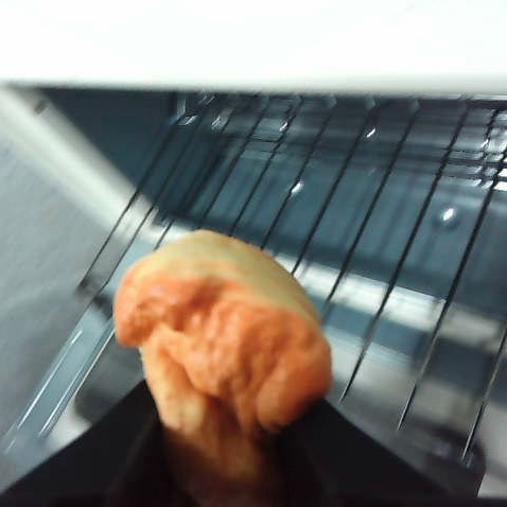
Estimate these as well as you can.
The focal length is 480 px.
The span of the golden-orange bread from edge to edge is 3.2cm.
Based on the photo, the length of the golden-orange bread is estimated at 4.9cm.
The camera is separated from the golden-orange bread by 8.1cm.
